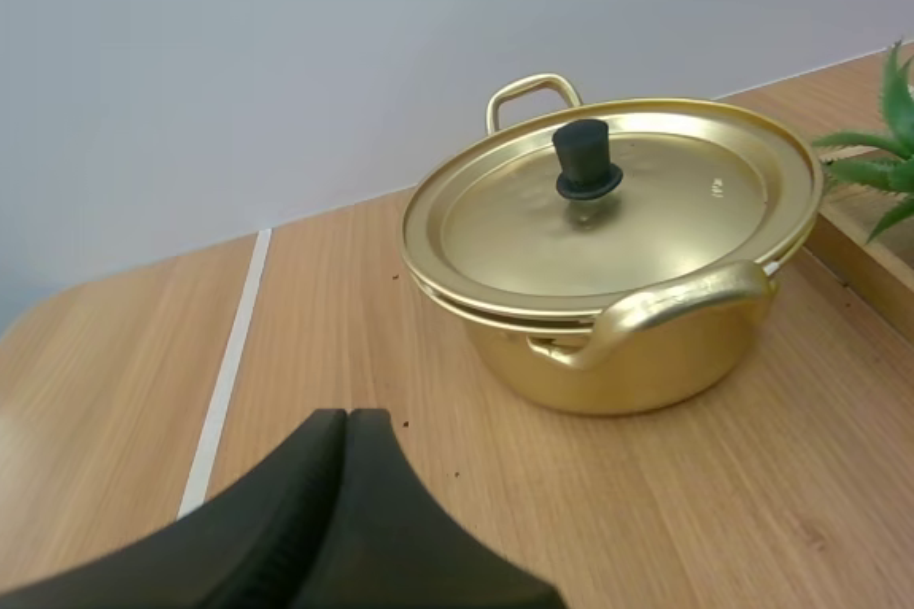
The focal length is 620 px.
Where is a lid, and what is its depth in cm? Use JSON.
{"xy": [552, 218], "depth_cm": 25.3}
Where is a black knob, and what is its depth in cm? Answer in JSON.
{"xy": [590, 177], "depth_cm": 25.1}
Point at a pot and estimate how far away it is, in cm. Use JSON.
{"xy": [604, 242], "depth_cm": 23.2}
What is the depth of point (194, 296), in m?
0.438
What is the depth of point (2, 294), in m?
0.512
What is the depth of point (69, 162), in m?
0.450
